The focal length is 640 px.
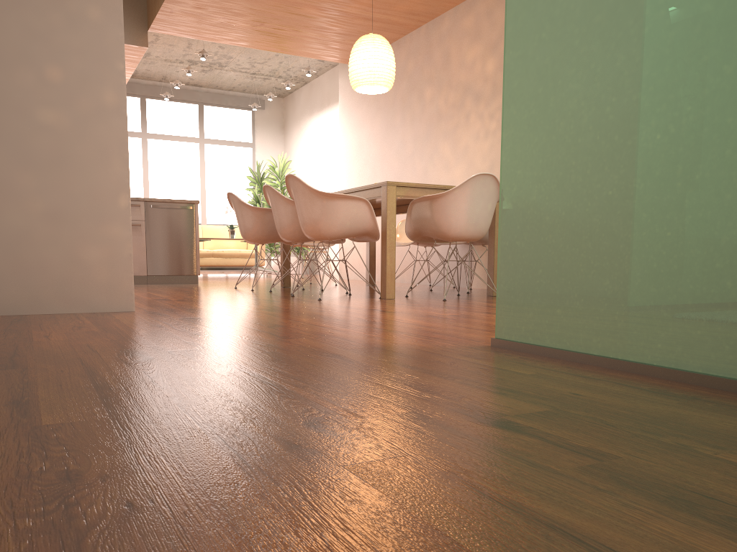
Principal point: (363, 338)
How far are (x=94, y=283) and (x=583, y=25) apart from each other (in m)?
2.55

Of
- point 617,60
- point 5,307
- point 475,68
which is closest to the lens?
point 617,60

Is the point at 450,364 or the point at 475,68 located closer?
the point at 450,364

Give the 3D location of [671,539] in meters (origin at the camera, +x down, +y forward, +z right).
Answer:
(0.21, 0.64, 0.31)

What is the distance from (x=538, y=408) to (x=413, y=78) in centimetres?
661

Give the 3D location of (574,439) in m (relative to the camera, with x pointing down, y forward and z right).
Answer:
(0.16, 1.00, 0.33)

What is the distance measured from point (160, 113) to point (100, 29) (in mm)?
8949

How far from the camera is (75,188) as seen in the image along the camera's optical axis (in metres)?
3.15

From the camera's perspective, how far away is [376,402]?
4.12ft

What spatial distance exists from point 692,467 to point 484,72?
5.85 metres

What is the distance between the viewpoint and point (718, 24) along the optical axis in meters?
1.36

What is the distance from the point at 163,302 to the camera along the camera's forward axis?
4047 millimetres

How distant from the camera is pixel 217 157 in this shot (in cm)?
1195

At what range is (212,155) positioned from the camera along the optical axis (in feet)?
39.0

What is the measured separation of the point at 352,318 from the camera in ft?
9.96

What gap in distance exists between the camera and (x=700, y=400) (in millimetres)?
1285

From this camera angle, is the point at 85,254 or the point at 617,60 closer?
the point at 617,60

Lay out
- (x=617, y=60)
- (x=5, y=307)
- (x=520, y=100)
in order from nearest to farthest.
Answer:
(x=617, y=60)
(x=520, y=100)
(x=5, y=307)

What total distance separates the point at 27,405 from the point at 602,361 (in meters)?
1.36

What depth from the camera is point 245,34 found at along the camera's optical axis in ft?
23.5

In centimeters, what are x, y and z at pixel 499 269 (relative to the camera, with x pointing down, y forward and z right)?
(-22, 203, 44)

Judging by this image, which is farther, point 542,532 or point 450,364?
point 450,364

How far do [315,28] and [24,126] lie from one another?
4.75m
